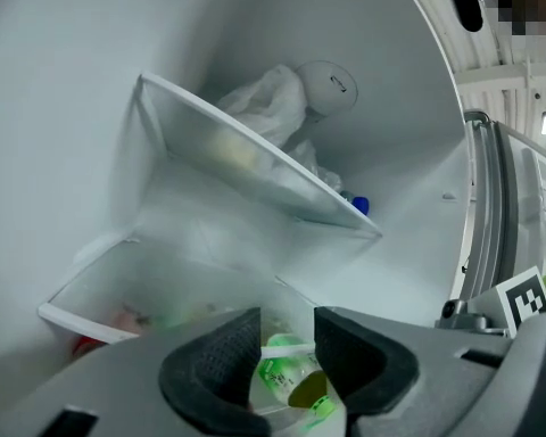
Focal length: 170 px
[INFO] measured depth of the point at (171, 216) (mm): 367
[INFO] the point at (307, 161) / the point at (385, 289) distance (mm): 264
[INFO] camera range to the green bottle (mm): 209
